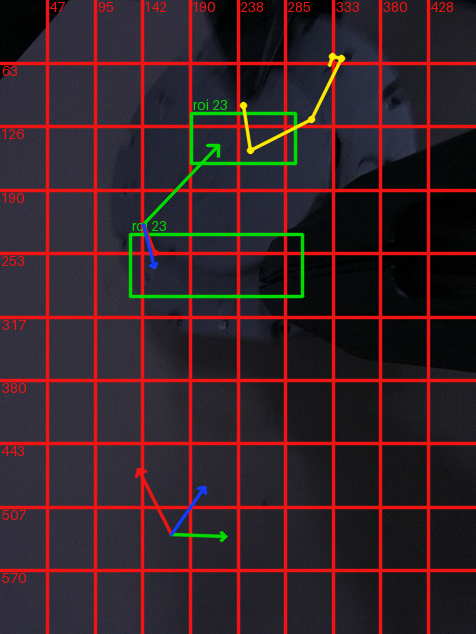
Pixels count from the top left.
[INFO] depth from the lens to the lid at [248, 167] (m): 0.107
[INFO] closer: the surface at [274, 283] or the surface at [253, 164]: surface at [274, 283]
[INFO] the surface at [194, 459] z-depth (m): 0.130
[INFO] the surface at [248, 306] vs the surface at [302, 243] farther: surface at [248, 306]
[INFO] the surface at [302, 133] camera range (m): 0.100
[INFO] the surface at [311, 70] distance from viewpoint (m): 0.105
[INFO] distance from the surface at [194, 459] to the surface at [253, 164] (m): 0.094
